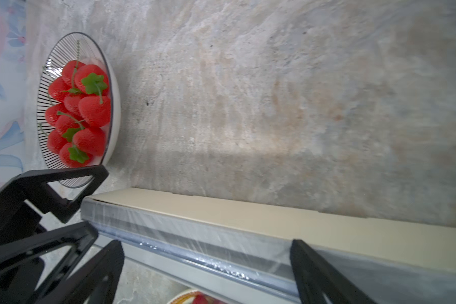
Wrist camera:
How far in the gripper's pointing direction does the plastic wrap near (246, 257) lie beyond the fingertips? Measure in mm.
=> 7 millimeters more.
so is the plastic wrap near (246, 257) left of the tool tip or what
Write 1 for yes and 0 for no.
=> 0
